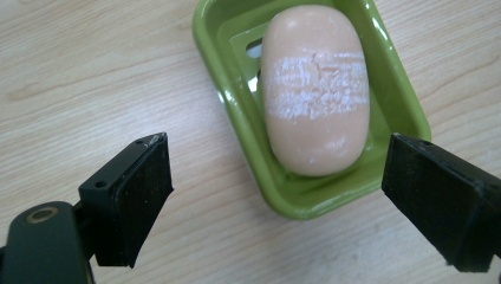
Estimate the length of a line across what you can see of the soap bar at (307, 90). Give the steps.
True span ≈ 5.3 cm
Edge pixels: (264, 95), (368, 84)
Apparent span = √((368 - 264)² + (95 - 84)²) = 105 px
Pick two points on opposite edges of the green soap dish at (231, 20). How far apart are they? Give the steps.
True span ≈ 9.2 cm
Edge pixels: (231, 121), (394, 48)
Apparent span = √((394 - 231)² + (121 - 48)²) = 179 px
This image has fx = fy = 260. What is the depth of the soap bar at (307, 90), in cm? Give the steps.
Depth = focal length · true span / apparent span = 260 · 5.3 / 105 = 13.1 cm
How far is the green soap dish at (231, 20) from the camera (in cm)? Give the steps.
Depth = focal length · true span / apparent span = 260 · 9.2 / 179 = 13.4 cm
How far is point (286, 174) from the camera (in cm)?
14.7
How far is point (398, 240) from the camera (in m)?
0.162
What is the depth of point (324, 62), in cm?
12.7
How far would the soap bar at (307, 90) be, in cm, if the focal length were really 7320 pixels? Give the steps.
Depth = focal length · true span / apparent span = 7320 · 5.3 / 105 = 369.5 cm
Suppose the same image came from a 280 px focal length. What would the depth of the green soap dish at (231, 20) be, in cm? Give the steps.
Depth = focal length · true span / apparent span = 280 · 9.2 / 179 = 14.4 cm
